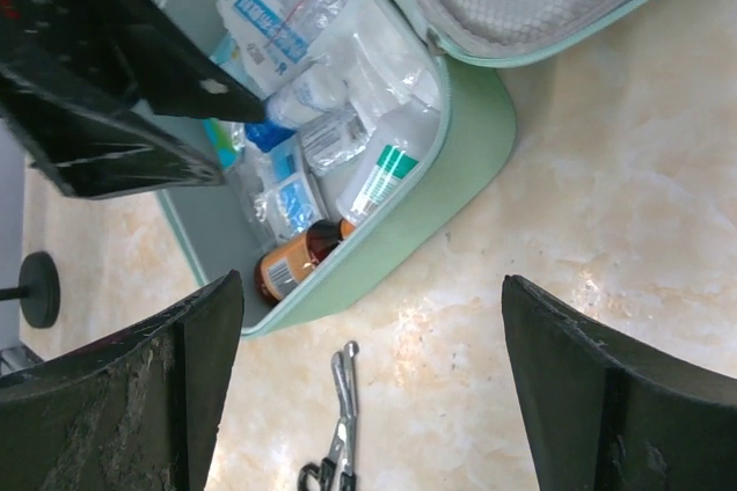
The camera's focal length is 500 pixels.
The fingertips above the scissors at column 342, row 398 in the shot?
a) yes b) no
a

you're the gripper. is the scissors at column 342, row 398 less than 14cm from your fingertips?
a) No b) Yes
a

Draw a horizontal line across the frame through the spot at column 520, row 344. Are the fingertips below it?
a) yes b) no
b

